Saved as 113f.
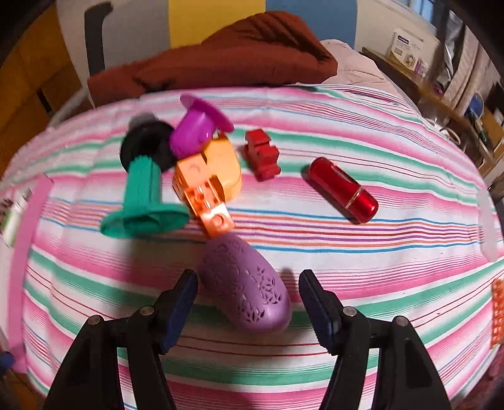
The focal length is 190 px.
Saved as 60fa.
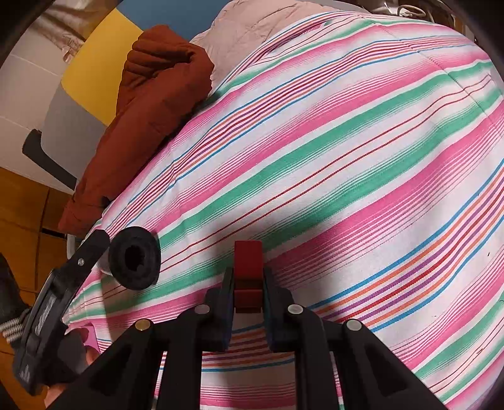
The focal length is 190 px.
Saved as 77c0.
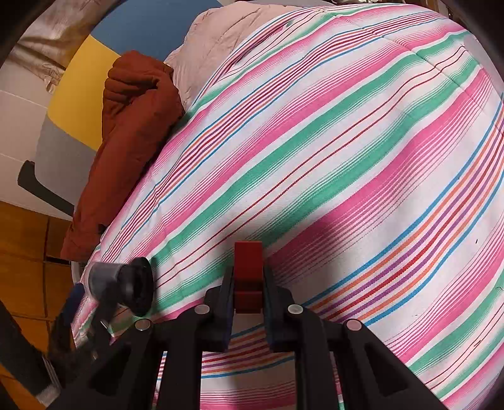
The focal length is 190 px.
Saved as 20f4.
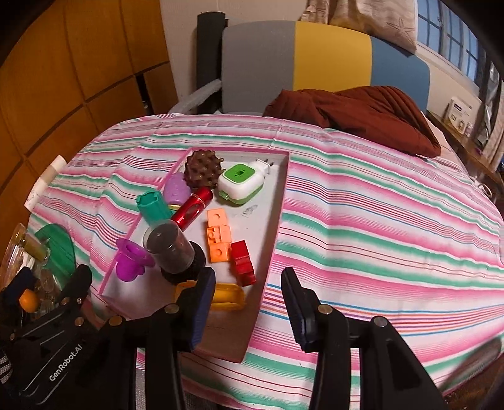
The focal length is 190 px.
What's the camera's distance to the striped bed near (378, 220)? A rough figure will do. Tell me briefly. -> Its depth is about 25 cm.
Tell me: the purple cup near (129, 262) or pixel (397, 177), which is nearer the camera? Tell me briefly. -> Closer: the purple cup near (129, 262)
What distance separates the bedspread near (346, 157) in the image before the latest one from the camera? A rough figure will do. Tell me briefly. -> 11 cm from the camera.
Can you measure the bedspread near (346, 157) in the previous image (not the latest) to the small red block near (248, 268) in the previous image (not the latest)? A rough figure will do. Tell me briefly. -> Around 9 cm.
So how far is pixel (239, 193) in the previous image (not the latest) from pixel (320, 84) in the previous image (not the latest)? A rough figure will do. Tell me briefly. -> Just about 12 cm.
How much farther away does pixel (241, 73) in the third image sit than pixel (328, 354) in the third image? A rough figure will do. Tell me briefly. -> My estimate is 13 cm.
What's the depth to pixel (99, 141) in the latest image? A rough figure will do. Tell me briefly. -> Depth: 53 cm.
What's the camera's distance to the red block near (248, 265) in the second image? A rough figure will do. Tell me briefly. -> 11 cm, roughly.
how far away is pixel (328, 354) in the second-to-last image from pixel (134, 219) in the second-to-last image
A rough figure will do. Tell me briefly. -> About 26 cm apart.
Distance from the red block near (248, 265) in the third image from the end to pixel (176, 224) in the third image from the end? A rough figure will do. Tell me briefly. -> They're about 10 cm apart.
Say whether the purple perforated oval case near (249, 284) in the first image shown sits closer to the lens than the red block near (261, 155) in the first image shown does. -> Yes.
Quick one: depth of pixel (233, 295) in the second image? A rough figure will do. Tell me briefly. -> Depth: 10 cm.
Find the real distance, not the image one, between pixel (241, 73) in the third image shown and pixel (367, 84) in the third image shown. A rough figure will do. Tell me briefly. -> Best guess: 14 cm.
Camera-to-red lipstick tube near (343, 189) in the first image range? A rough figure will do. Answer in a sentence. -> The camera is 15 cm from the red lipstick tube near (343, 189) in the first image.
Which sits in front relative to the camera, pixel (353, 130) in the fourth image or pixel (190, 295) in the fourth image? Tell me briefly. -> Pixel (190, 295) in the fourth image is nearer the lens.
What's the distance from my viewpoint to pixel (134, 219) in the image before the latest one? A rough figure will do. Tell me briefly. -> About 23 cm.
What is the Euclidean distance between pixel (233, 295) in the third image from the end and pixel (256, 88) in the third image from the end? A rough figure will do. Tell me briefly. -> 19 cm or so.
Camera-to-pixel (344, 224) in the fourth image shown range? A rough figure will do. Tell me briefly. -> Looks like 25 cm.
